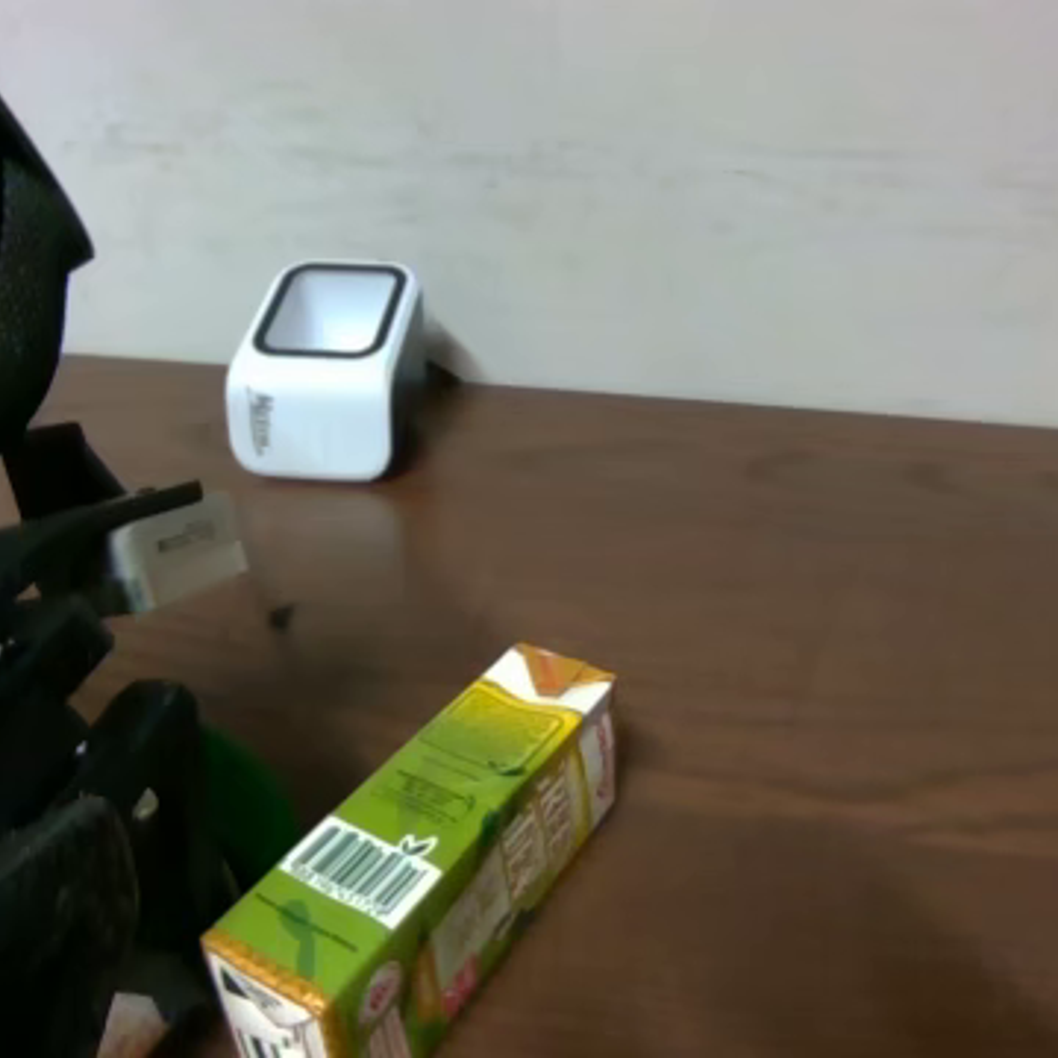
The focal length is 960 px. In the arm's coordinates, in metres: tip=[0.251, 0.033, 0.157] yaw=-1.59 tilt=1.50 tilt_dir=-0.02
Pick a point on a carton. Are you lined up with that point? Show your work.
Carton: at (354, 953)
Spot straight below the gripper: below the picture
Error right in the picture ~ -0.052 m
Error up in the picture ~ 0.069 m
Picture right, in the arm's axes = (cos(yaw), sin(yaw)) = (cos(-1.59), sin(-1.59)) = (-0.019, -1.000)
Picture up, in the arm's axes = (-sin(yaw), cos(yaw)) = (1.000, -0.019)
Move = error right * picture right + error up * picture up = -0.052 * (-0.019, -1.000) + 0.069 * (1.000, -0.019) = (0.070, 0.051) m
Target = tip + move = (0.251, 0.033) + (0.070, 0.051) = (0.321, 0.084) m
Distance to move = sqrt(0.070**2 + 0.051**2) = 0.087 m
Lined up (within 0.02 m)? 0.087 >= 0.02, so no
